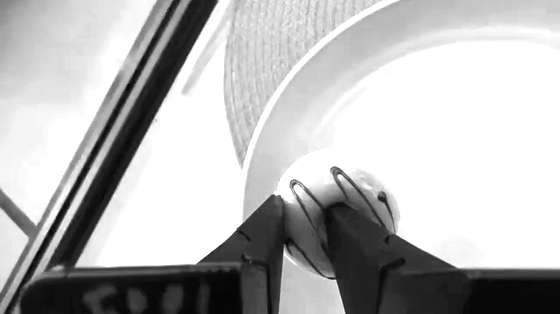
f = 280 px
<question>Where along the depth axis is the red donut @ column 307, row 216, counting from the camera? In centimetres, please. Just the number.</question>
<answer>9.6</answer>
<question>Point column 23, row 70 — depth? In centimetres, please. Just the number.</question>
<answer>160.7</answer>
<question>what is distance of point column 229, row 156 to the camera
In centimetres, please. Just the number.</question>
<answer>16.6</answer>
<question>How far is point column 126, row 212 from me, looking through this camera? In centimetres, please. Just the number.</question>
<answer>18.4</answer>
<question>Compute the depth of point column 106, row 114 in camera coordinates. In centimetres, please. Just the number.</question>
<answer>17.6</answer>
